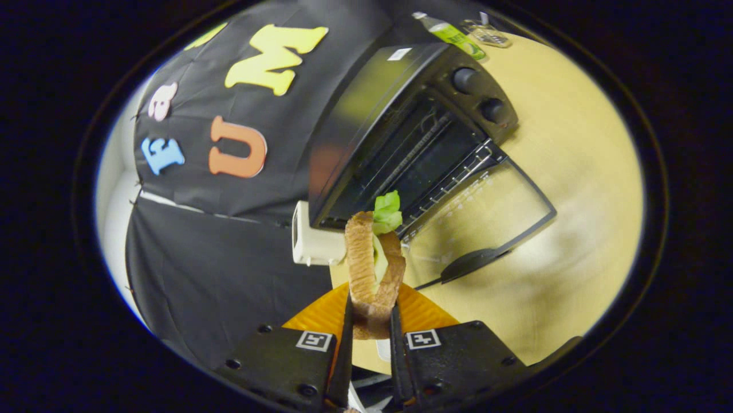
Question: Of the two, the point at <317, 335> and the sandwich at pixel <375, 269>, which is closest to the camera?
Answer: The point at <317, 335>.

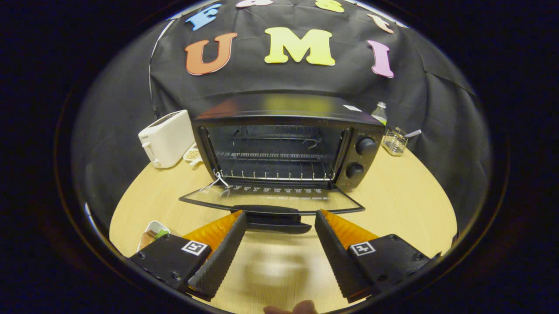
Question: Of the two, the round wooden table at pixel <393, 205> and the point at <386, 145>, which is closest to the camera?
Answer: The round wooden table at pixel <393, 205>.

